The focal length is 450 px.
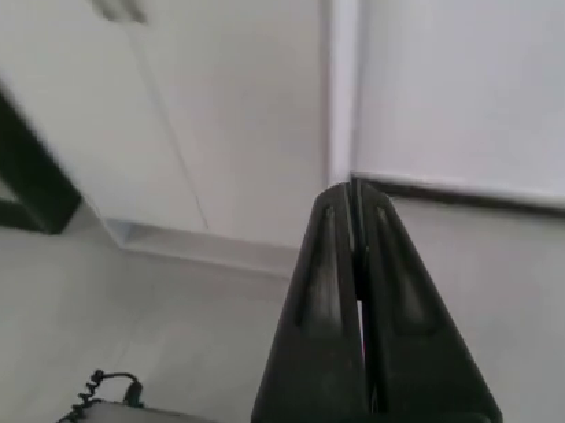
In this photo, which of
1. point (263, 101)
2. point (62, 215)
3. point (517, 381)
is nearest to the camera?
point (263, 101)

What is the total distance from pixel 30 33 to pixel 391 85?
2.110 feet

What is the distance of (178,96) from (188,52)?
0.089 meters

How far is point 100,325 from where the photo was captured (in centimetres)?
111.2

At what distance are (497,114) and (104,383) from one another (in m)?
1.045

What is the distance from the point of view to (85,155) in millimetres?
898

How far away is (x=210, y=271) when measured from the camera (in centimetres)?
114.2

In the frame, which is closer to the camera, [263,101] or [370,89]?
[263,101]

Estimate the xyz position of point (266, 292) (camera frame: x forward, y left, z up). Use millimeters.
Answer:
(1095, 37, -197)

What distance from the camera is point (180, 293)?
1123 mm

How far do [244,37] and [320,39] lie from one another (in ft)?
0.321

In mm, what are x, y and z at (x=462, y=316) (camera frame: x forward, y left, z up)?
(987, -410, -240)

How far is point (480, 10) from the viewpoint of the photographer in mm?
768

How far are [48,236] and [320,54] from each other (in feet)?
3.268

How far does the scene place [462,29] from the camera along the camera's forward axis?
0.805 metres

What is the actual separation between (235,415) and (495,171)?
82.6 cm

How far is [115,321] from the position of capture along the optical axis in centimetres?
111.2

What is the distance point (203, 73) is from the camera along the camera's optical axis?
64.9 cm

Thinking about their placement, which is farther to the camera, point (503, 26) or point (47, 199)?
point (47, 199)

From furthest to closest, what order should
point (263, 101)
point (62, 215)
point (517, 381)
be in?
point (62, 215)
point (517, 381)
point (263, 101)

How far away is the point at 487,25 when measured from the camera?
78.5 centimetres

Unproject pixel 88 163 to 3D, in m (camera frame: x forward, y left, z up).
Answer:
(0.919, 0.380, 0.094)
